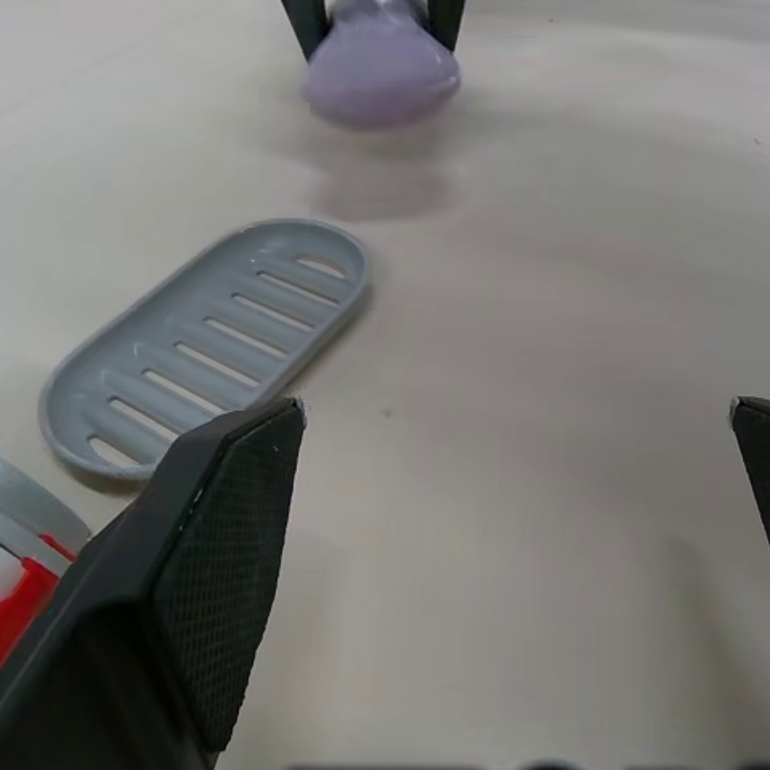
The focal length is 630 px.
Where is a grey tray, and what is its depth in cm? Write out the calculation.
Pixel: (223, 336)
Endpoints: (63, 459), (351, 237)
Apparent span = √((351 − 63)² + (459 − 237)²) = 364 px
Actual span ≈ 10.2 cm
Depth = focal length × actual span / apparent span = 630 × 10.2 / 364 = 17.7 cm
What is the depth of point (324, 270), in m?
0.200
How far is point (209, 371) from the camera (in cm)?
17.0
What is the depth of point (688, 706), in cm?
9.7
